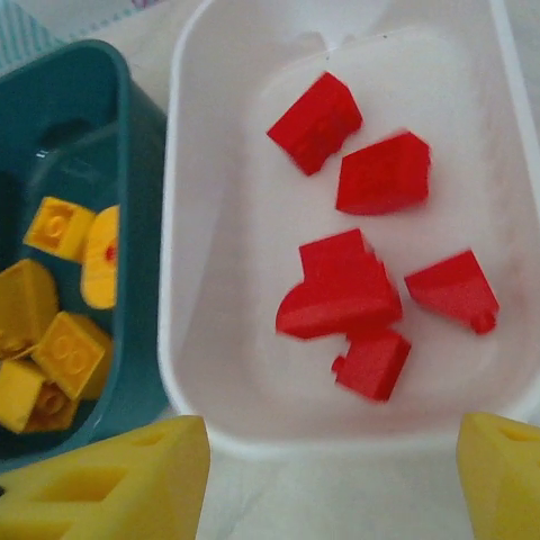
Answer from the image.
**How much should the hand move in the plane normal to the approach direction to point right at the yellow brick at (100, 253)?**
13.4 centimetres left; 3.3 centimetres down

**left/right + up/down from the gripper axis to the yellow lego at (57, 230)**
16.6 centimetres left; 2.4 centimetres down

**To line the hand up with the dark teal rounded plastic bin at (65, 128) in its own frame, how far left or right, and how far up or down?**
19.3 centimetres left; 2.4 centimetres up

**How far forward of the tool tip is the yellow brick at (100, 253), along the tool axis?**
16.9 centimetres

